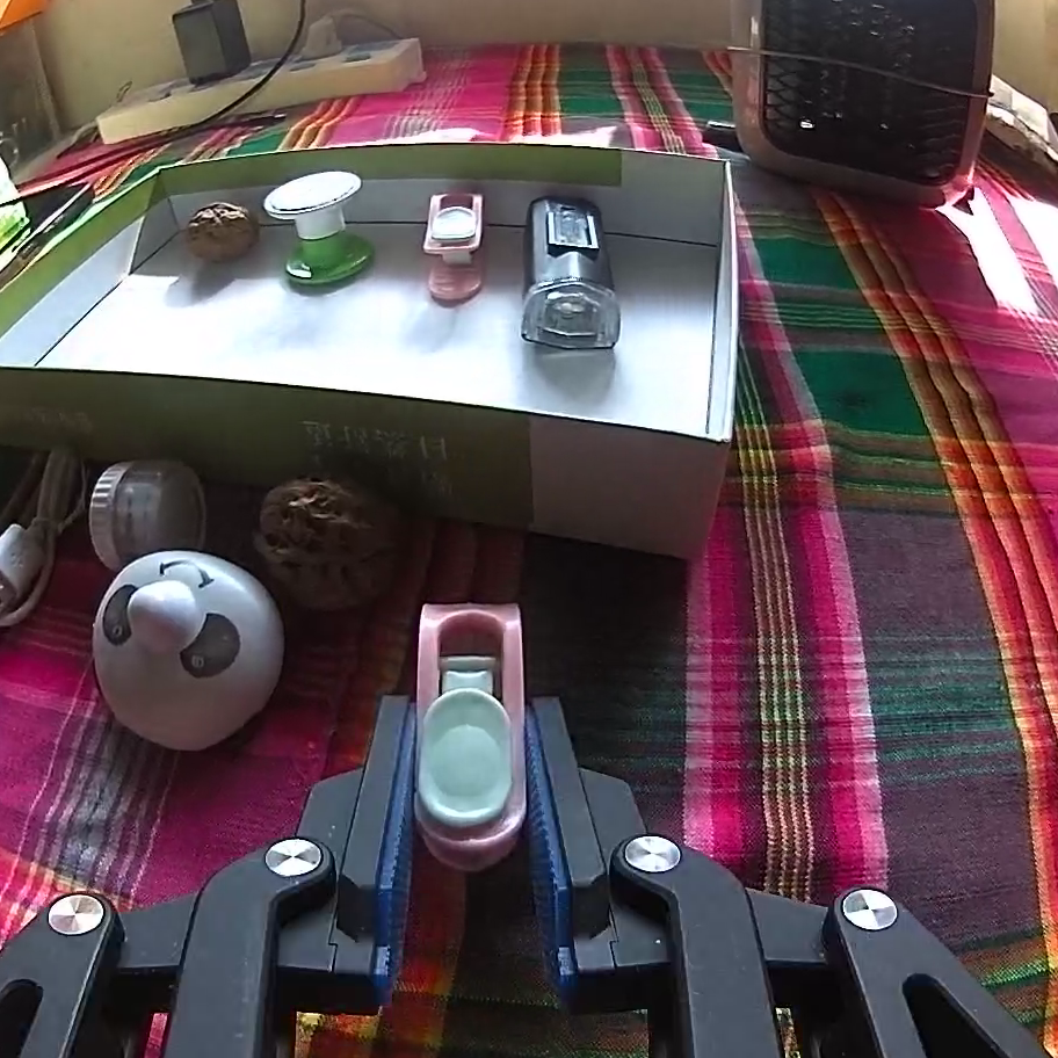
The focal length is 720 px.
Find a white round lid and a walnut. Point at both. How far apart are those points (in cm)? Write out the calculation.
White round lid: pixel (143, 511), depth ~ 14.8 cm
Walnut: pixel (328, 545), depth ~ 13.5 cm
Gap in the image plane ~ 4.6 cm
Depth gap = 14.8 - 13.5 = 1.3 cm
Straight-line distance = sqrt(gap in the image plane**2 + depth gap**2) = sqrt(4.6**2 + 1.3**2) = 4.8 cm
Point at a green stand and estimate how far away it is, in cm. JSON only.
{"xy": [323, 232], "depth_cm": 22.7}
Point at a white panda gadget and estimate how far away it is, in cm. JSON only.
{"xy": [189, 650], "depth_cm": 12.9}
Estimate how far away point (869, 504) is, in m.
0.155
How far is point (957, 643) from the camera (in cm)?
12.9
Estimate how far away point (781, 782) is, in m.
0.117
